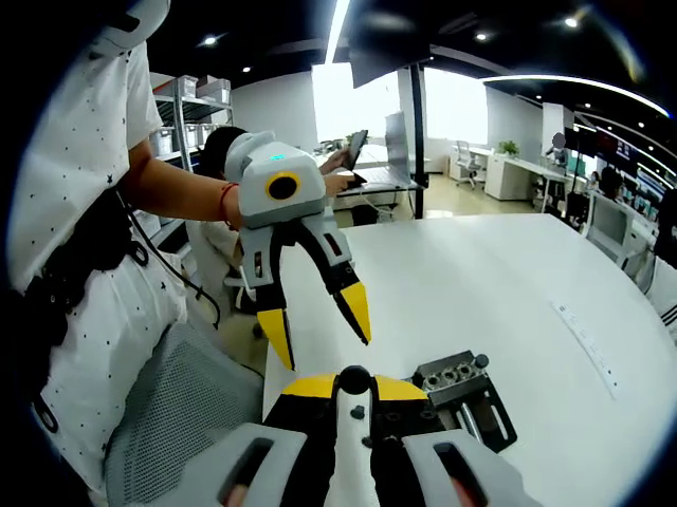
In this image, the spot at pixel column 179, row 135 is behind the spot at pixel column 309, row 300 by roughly 760 mm.
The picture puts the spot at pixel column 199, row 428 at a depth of 169 mm.
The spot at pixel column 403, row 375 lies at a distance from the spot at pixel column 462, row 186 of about 4447 mm.
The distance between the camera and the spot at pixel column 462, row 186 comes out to 3768 mm.
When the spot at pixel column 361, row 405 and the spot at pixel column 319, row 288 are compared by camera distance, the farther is the spot at pixel column 319, row 288.
